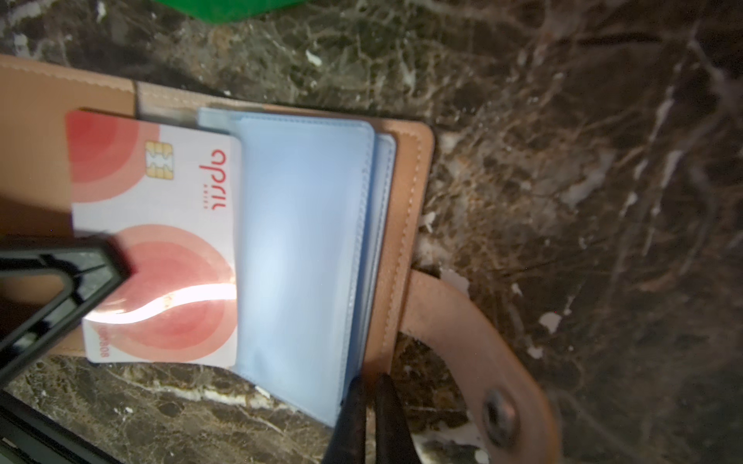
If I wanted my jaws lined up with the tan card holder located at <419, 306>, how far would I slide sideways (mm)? right: 16 mm
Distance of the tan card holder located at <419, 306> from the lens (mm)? 85 mm
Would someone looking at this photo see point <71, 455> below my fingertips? yes
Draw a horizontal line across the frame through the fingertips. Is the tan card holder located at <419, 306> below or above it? above
